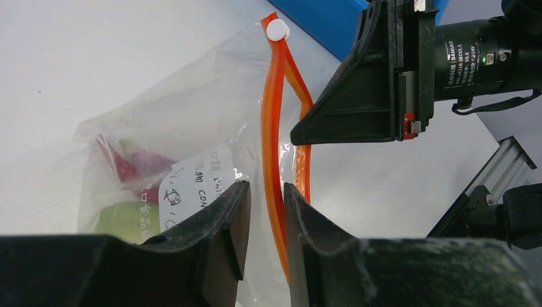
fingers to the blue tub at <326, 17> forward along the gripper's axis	15.9 in
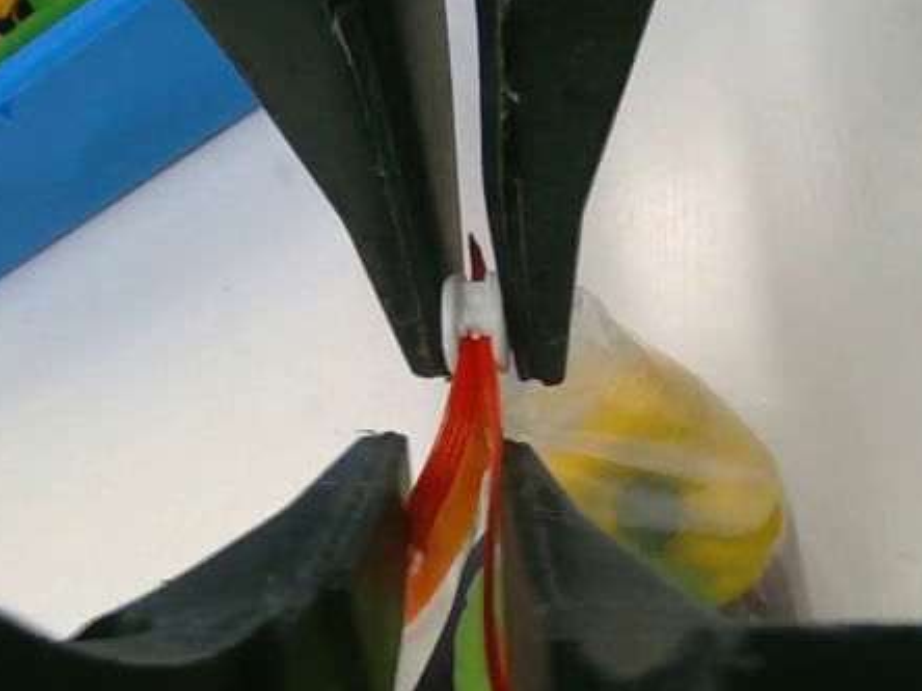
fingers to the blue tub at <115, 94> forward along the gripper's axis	12.3 in
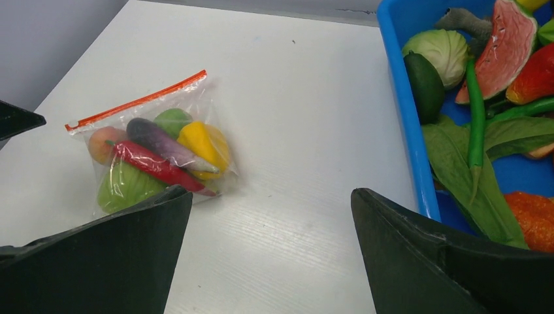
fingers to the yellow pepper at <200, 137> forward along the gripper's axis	8.4 in
